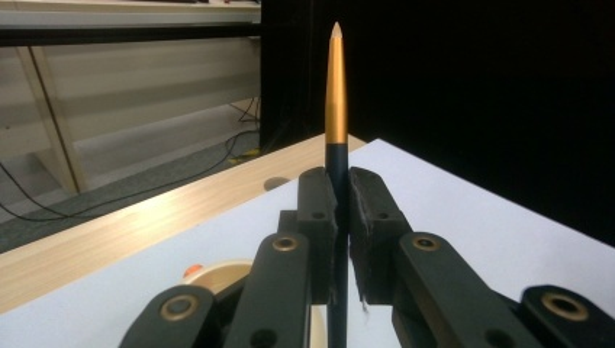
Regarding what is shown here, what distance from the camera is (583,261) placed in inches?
15.75

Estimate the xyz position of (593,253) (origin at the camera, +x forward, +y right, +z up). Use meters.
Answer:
(0.417, 0.381, -0.105)

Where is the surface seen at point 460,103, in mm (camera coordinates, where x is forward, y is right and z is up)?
(971, 473, 219)

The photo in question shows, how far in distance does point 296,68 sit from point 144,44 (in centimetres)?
63.0

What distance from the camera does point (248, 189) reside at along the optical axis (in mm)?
469

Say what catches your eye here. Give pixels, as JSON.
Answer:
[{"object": "stick", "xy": [334, 93]}]

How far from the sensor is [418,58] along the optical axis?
104.9cm

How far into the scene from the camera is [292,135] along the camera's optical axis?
5.272 feet

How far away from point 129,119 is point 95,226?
1166 millimetres

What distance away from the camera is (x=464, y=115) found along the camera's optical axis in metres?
0.97

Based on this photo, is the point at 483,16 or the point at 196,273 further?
the point at 483,16

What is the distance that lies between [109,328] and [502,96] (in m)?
1.00

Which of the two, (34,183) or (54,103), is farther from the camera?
(34,183)

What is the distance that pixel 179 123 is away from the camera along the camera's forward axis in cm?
181.3

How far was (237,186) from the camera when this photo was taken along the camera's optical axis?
1.548 ft

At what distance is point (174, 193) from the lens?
43.7 centimetres

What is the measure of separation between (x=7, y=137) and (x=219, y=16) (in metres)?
0.92
